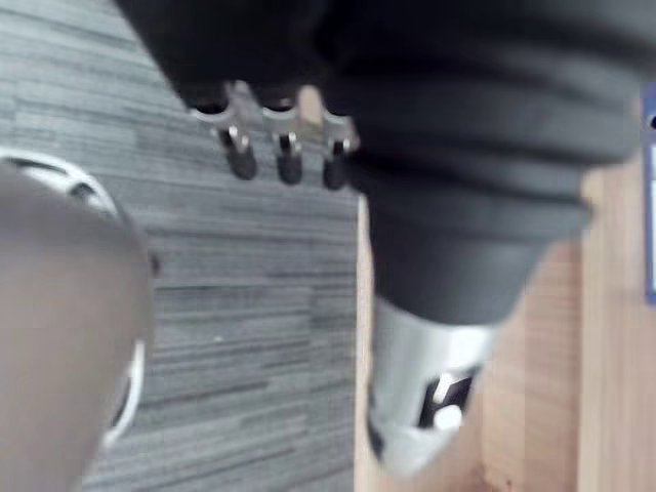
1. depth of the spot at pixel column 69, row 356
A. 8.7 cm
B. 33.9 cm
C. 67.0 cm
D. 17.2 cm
A
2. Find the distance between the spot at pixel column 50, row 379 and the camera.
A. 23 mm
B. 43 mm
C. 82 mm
C
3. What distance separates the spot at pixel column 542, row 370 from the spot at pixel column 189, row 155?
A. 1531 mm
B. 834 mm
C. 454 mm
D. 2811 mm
B
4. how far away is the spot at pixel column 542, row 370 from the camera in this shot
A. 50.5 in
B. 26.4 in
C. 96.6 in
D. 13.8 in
B
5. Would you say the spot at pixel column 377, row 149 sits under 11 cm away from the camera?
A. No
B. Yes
B
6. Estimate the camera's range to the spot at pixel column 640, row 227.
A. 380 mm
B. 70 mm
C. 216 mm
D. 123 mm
A
